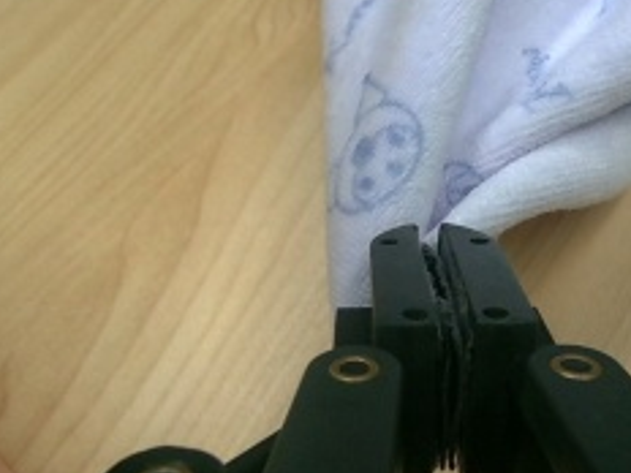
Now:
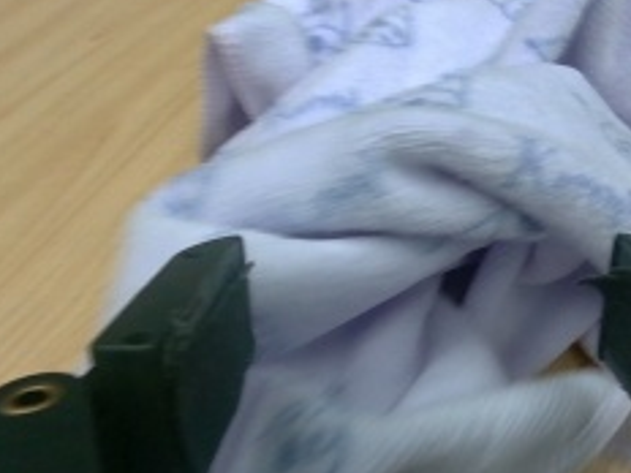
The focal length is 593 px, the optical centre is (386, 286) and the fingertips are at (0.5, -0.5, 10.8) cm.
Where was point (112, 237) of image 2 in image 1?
[162, 61]
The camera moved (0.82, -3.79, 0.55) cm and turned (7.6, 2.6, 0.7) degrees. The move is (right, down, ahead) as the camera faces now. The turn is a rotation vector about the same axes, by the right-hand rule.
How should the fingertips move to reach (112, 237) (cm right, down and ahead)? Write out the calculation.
Same point in image 1: (162, 61)
Lens distortion: small
Corrected for the turn = (162, 61) rotated by (-7.6, -2.6, -0.7) degrees = (138, 147)
Disparity in y = 147 - 237 = -90 px
Pixels from centre = 147 - 286 = -139 px
Depth = (focal length * move down - pixels from centre * move ahead) / disparity = (593 * (-3.79) - (-139) * 0.55) / (-90) = (-2247.47 - (-76.45)) / (-90) = -2171.02 / (-90) = 24.1 cm
Right of the camera = (x - centre x) * depth / focal length = (112 - 386) * 24.1 / 593 = -11.1 cm
Down from the camera = (y - centre y) * depth / focal length = (237 - 286) * 24.1 / 593 = -2.0 cm
Offset = (right, down, depth) - fingertips = (-11.1, -2.0, 24.1) - (0.5, -0.5, 10.8) = (-11.6, -1.5, 13.3) cm
Between the fingers? no
